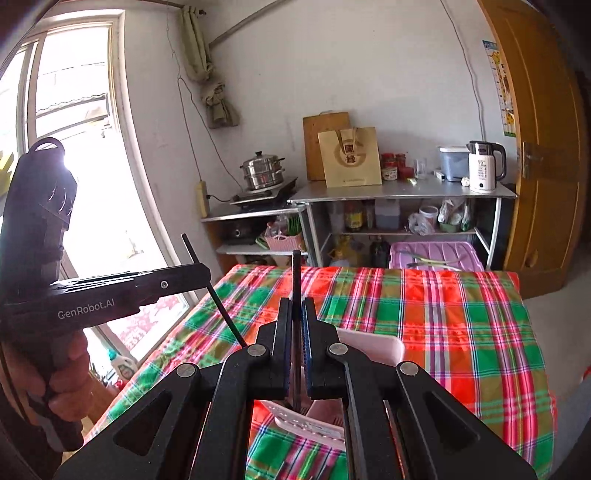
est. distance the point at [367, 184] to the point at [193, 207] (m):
1.07
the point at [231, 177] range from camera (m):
1.64
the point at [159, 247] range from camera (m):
1.23
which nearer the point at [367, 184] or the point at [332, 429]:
point at [332, 429]
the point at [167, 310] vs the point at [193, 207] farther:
point at [167, 310]
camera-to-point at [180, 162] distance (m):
1.23
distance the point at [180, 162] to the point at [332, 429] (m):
1.48
